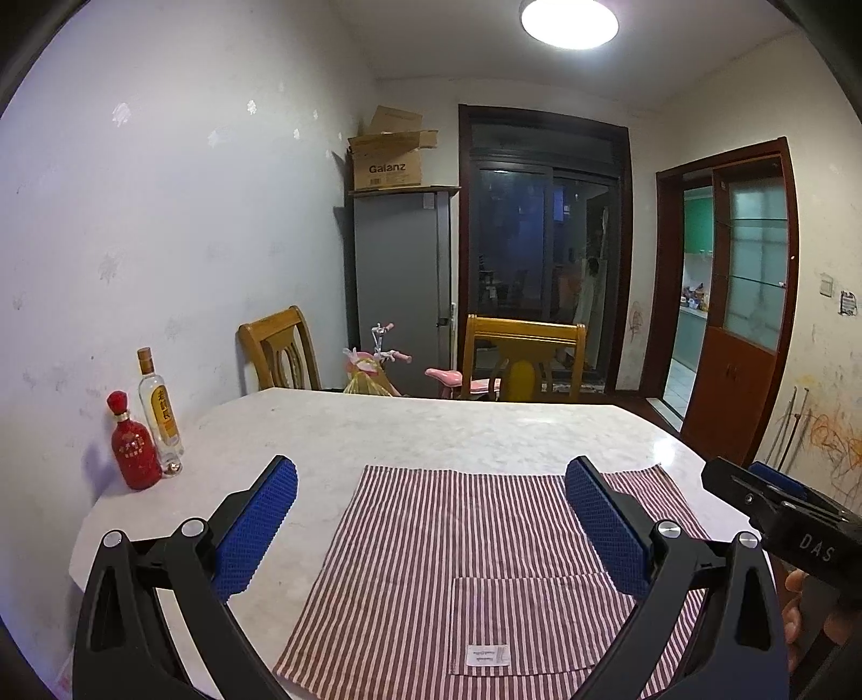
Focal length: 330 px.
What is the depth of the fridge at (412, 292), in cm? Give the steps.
Actual size ≈ 57.9 cm
Edge pixels: (356, 292), (450, 292)
Size in pixels = 450 - 356 = 94 px
Distance from the camera = focal length * actual size / size in pixels = 330 * 57.9 / 94 = 203.3 cm
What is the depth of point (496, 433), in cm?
74.4
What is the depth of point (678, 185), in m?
2.03
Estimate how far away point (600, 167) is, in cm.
225.9
